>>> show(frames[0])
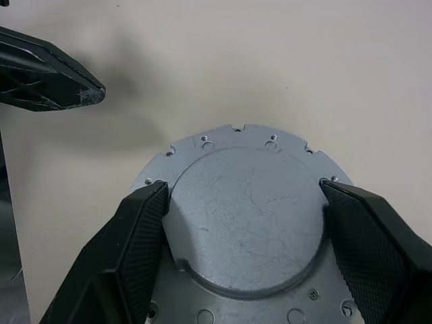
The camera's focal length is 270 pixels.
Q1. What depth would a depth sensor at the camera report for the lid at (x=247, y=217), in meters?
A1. 0.088

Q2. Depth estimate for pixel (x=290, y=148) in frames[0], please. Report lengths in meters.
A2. 0.108

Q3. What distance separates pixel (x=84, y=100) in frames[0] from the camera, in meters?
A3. 0.132

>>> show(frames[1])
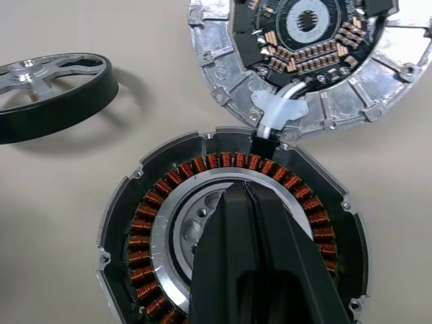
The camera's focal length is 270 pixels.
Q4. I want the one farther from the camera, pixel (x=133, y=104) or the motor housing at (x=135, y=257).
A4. pixel (x=133, y=104)

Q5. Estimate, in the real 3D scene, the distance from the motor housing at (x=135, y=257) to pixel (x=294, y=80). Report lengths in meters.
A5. 0.093

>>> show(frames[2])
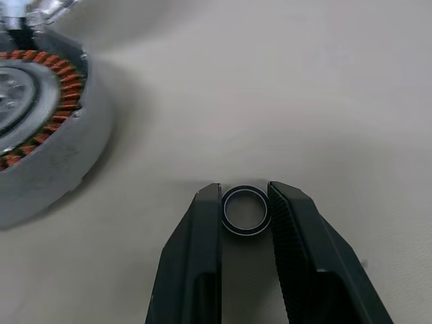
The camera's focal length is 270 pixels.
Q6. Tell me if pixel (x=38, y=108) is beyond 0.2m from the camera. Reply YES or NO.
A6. NO

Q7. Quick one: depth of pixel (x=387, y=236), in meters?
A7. 0.097

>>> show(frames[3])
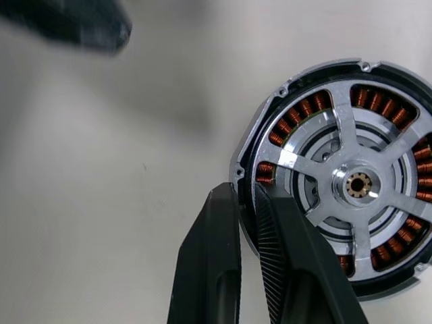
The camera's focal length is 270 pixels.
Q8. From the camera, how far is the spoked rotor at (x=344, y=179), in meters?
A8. 0.097

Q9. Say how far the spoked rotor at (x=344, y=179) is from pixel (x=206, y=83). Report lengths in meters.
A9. 0.075

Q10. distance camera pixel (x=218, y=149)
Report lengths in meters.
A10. 0.129

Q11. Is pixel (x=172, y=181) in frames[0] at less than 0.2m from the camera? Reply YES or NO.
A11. YES

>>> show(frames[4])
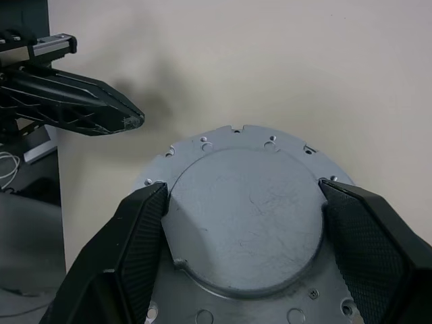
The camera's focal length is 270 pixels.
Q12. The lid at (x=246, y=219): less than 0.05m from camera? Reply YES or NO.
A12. NO

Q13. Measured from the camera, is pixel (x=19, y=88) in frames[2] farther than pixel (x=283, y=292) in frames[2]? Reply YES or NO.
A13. YES

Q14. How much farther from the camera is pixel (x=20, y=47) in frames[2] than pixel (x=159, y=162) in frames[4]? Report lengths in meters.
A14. 0.022

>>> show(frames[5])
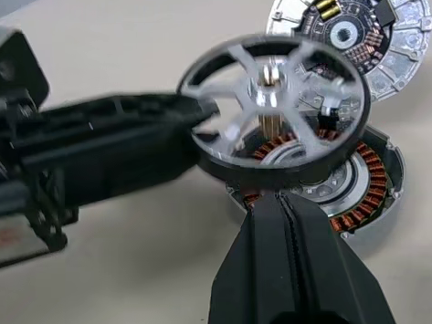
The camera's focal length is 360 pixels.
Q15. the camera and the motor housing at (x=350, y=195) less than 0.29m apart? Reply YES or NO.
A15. YES

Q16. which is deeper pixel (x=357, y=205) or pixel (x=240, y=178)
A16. pixel (x=357, y=205)

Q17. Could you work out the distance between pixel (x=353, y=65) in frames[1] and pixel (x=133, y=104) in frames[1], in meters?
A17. 0.122

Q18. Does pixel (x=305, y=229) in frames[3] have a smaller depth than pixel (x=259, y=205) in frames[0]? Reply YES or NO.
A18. YES

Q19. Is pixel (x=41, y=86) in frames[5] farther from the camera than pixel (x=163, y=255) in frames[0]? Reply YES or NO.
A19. YES

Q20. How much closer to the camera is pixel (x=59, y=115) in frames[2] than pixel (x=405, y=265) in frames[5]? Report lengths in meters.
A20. 0.063

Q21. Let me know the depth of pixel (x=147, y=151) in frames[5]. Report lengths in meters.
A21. 0.137

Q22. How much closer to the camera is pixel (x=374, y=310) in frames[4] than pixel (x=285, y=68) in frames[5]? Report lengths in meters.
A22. 0.094

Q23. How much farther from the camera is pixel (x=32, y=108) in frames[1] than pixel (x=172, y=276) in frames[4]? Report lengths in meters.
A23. 0.032

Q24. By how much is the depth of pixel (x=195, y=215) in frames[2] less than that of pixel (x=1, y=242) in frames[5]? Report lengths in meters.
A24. 0.053

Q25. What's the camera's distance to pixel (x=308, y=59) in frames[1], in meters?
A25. 0.107

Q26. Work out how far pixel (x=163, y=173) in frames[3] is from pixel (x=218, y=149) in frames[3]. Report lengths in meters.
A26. 0.028

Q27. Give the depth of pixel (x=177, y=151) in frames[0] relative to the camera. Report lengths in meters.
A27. 0.109

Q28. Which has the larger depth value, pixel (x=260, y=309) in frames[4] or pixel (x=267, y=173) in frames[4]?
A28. pixel (x=267, y=173) in frames[4]

